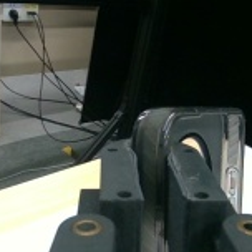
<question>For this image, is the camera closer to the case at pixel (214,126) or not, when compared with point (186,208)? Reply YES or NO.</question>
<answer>NO</answer>
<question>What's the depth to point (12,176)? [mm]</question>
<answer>Roughly 1578 millimeters from the viewpoint.</answer>
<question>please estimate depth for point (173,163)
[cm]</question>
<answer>Approximately 9.2 centimeters.</answer>
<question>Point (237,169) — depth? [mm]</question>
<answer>126 millimeters, roughly.</answer>
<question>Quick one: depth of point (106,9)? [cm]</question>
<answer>Approximately 147.2 centimeters.</answer>
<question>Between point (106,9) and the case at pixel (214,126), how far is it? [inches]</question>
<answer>It's about 56.6 inches.</answer>
